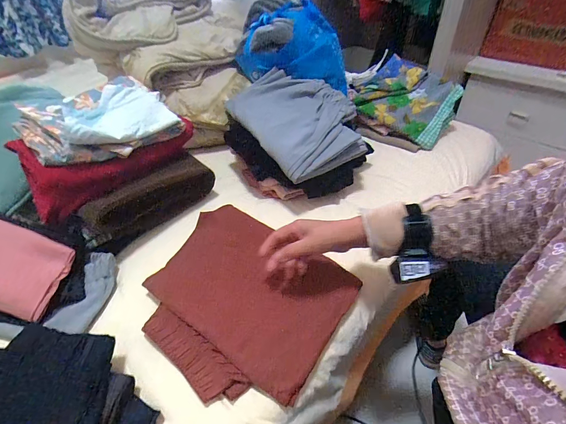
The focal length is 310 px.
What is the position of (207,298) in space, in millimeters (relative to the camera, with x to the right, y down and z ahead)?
(-116, 133, 473)

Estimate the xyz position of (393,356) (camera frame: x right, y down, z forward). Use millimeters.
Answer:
(304, 398, 840)

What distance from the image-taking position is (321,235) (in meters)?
0.418

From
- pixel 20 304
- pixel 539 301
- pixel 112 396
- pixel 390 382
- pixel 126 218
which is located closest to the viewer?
pixel 539 301

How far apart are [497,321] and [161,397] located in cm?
38.6

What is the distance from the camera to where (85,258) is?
51.3 cm

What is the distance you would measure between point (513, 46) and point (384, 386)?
4.262ft

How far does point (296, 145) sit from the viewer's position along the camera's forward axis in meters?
0.574

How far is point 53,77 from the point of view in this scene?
1.412 metres

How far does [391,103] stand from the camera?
0.788 m

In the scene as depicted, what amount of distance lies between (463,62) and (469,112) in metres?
0.209

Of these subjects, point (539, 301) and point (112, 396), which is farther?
point (112, 396)

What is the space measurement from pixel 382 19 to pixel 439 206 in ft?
4.329

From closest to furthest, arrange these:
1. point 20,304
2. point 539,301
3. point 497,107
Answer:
1. point 539,301
2. point 20,304
3. point 497,107

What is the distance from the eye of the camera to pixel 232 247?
1.776 feet

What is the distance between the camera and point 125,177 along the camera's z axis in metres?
0.520

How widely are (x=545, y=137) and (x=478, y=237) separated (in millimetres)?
1171

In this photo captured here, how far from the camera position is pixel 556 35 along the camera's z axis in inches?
44.25

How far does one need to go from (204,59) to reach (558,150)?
132.6 centimetres

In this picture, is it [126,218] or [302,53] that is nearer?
[126,218]

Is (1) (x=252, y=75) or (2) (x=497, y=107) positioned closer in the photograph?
(1) (x=252, y=75)

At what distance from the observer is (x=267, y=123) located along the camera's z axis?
61.4 centimetres

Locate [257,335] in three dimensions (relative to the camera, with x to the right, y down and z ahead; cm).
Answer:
(-3.7, 17.6, 43.4)
